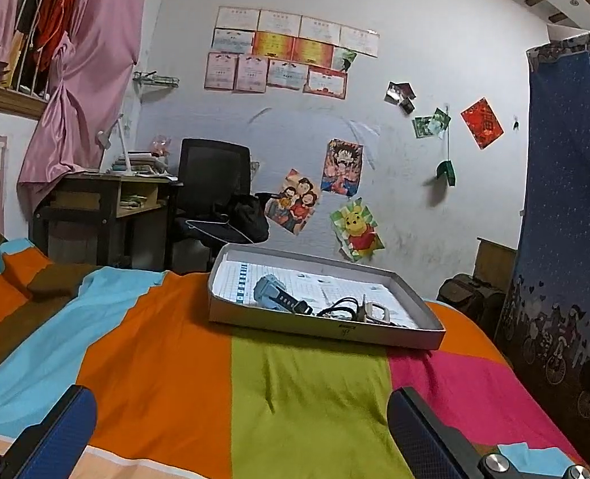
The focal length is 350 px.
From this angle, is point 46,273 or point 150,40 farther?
point 150,40

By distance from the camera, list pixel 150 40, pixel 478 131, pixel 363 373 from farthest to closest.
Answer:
pixel 478 131, pixel 150 40, pixel 363 373

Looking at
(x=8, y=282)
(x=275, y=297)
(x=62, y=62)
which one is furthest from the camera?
(x=62, y=62)

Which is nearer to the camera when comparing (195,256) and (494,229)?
(195,256)

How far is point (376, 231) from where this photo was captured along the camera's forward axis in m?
2.44

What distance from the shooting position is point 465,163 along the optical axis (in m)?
2.44

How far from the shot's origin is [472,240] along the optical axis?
99.71 inches

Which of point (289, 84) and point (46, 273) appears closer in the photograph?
point (46, 273)

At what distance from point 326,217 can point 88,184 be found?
161.9cm

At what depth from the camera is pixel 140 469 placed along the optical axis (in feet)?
0.77

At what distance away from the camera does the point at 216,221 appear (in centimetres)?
185.4

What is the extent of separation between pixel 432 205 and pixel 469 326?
6.563ft

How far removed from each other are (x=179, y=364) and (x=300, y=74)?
2.28 m

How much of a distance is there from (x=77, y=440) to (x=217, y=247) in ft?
6.18

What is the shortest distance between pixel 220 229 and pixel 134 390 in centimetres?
147.3

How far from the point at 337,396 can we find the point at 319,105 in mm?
2200

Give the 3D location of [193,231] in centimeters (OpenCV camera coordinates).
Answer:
(-49.8, -4.6, 168.6)

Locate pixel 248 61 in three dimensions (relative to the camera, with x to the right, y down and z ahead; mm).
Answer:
(-275, -1248, 2190)

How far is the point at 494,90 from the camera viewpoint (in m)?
2.40

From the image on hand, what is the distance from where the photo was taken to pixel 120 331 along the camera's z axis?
416 mm

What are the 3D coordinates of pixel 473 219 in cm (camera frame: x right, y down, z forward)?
(141.6, -19.4, 250.9)

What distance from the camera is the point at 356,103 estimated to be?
7.575 ft

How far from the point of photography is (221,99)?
2208 mm
